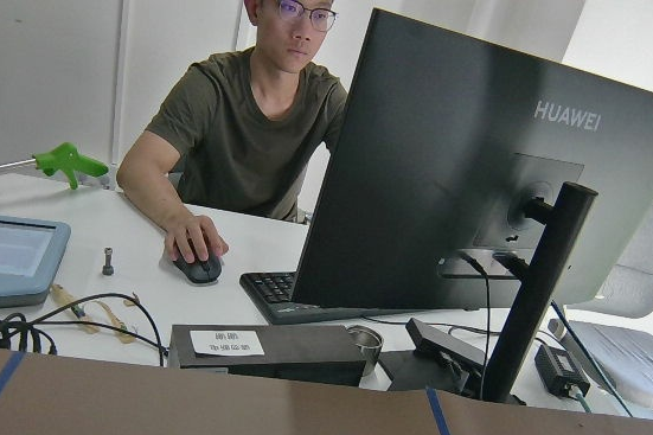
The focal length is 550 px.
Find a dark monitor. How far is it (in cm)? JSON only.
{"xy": [463, 127], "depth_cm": 56.8}
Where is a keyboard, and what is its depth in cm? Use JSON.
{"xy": [269, 289], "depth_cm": 88.4}
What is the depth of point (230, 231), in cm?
108.1
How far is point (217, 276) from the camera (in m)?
0.884
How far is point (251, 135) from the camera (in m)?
1.303
